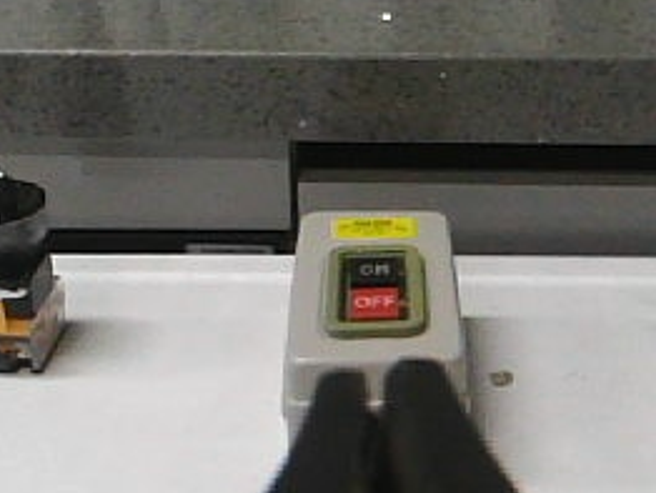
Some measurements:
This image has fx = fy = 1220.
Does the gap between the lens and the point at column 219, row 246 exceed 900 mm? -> no
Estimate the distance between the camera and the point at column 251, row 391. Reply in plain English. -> As far as I can tell, the point at column 251, row 391 is 442 mm from the camera.
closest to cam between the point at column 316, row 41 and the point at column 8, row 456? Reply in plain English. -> Of the point at column 316, row 41 and the point at column 8, row 456, the shallower in depth is the point at column 8, row 456.
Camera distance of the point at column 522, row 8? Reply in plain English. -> The point at column 522, row 8 sits 516 mm from the camera.
